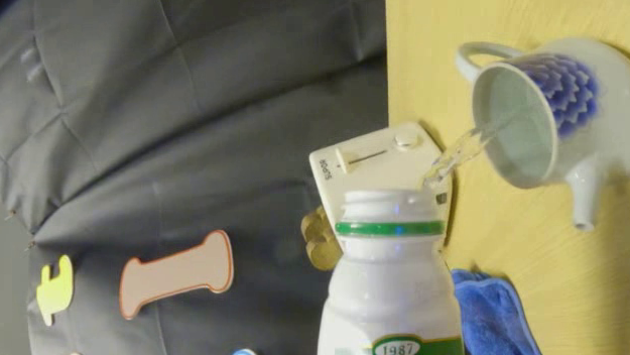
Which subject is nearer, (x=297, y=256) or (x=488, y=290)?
(x=488, y=290)

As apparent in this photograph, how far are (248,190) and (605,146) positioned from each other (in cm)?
70.9

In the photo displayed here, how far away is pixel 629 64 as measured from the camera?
0.085 meters

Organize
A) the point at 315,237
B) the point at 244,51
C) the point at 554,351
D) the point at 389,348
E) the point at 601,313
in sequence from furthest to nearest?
the point at 244,51 → the point at 315,237 → the point at 554,351 → the point at 601,313 → the point at 389,348

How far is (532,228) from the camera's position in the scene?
0.831ft

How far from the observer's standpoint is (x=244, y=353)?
1.654ft

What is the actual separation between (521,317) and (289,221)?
47.4 centimetres

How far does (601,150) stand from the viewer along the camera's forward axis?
0.095 m

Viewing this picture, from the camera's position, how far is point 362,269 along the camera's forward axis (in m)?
0.096

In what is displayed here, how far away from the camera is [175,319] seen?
58.8 cm

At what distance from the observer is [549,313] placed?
0.236 m

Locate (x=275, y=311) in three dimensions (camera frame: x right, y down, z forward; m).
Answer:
(-0.081, 0.268, 0.548)

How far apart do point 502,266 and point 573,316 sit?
140 millimetres

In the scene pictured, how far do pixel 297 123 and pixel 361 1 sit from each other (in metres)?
0.362

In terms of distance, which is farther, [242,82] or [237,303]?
[242,82]

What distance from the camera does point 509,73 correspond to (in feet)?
0.390

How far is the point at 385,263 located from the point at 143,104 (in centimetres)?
83.9

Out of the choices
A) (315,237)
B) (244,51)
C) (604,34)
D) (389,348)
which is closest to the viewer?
(389,348)

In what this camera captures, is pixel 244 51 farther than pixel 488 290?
Yes

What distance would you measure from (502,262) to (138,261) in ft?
2.593

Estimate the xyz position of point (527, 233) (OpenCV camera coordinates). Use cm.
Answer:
(20.5, 5.5, 26.4)

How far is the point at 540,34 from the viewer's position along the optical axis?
6.39 inches

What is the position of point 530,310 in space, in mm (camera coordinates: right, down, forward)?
(236, 161, 275)
